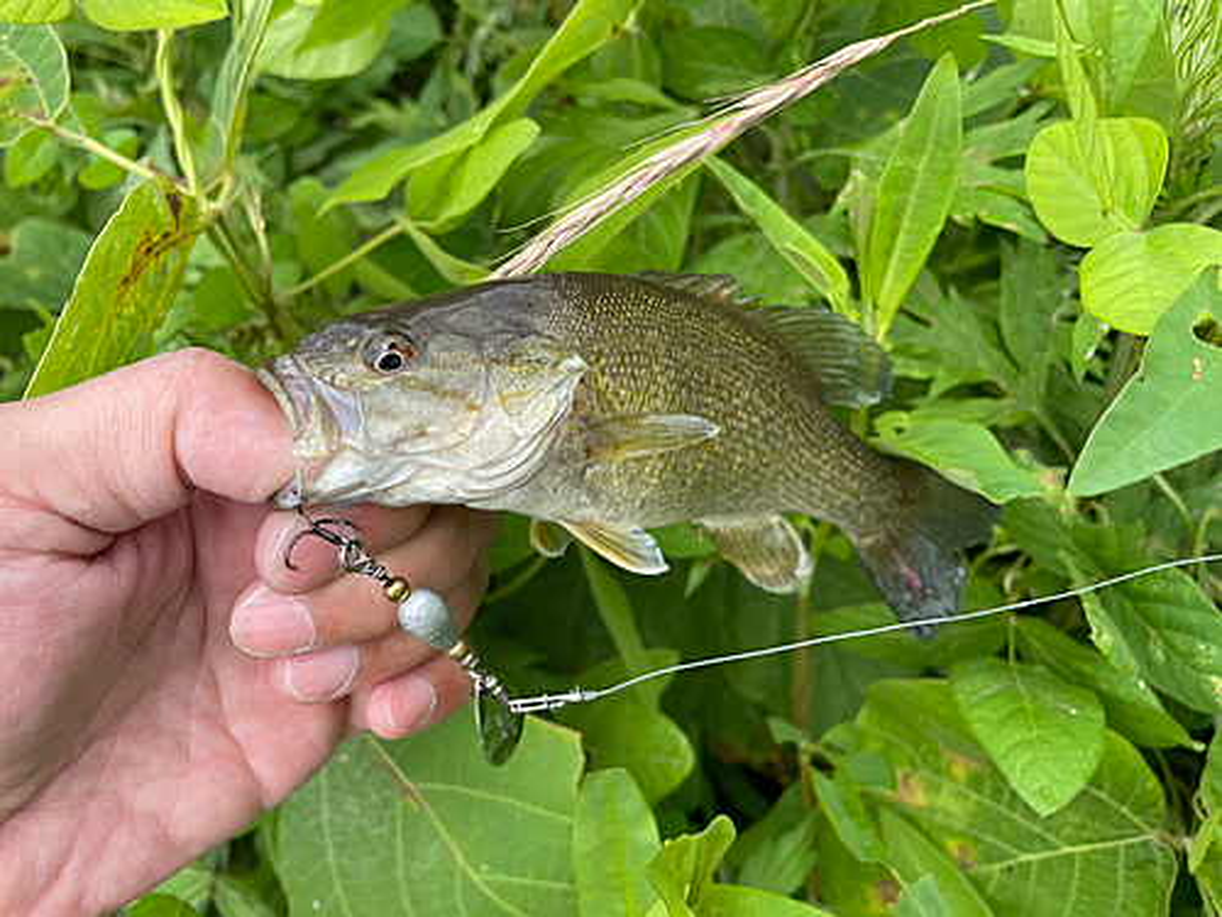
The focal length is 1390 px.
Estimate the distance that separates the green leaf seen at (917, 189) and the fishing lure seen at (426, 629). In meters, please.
0.118m
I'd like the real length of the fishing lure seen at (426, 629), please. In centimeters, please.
5.4cm
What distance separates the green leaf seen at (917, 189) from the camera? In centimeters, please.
25.4cm
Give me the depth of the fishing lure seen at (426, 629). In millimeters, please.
233mm
